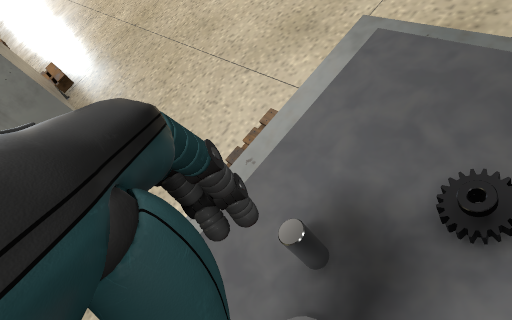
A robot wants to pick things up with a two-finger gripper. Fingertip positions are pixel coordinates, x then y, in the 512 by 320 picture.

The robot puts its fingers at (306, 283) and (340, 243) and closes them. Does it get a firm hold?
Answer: No

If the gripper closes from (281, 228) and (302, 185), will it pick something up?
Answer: No

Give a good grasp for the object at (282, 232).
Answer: [[286, 261], [320, 225]]

